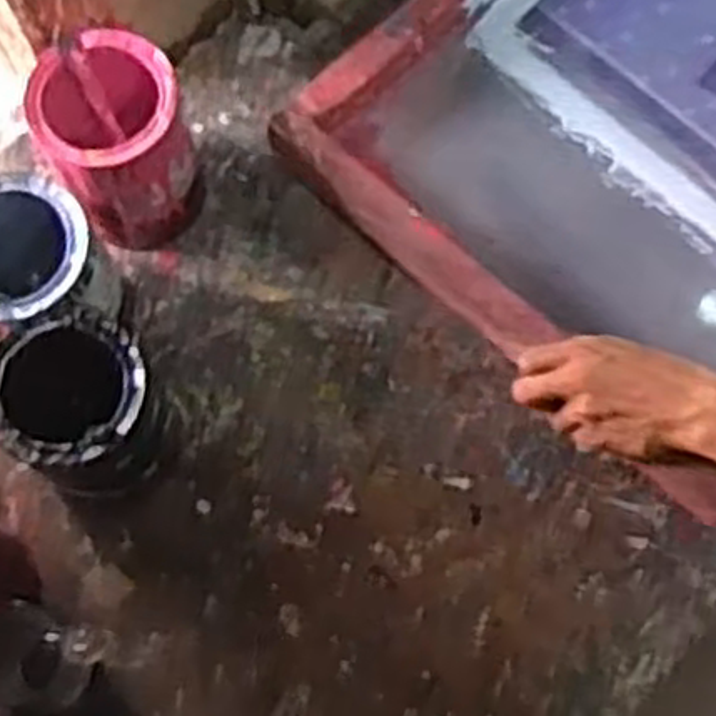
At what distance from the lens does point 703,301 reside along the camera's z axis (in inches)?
35.98

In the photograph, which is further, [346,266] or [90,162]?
[346,266]

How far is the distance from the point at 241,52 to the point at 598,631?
578 millimetres

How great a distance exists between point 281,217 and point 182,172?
0.328 feet

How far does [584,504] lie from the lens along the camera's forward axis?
2.893 ft

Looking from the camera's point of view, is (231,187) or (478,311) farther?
(231,187)

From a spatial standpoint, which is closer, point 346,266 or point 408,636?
point 408,636

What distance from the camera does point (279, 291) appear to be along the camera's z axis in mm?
960

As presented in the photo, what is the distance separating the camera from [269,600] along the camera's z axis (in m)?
0.871

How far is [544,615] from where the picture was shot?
33.65 inches

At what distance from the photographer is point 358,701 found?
839 mm

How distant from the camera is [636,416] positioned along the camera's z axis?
2.635 feet

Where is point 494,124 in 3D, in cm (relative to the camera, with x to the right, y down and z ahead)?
(11.3, -19.1, 95.8)

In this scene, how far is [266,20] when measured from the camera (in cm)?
104.4

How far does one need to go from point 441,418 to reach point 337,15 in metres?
0.381

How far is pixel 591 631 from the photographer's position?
2.784ft

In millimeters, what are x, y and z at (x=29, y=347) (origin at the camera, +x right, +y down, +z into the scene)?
(-223, -6, 795)

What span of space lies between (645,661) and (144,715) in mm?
373

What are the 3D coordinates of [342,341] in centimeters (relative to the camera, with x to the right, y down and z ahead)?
(-1.2, -1.3, 93.7)

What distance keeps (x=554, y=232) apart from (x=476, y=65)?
0.547 feet

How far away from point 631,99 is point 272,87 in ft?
1.007
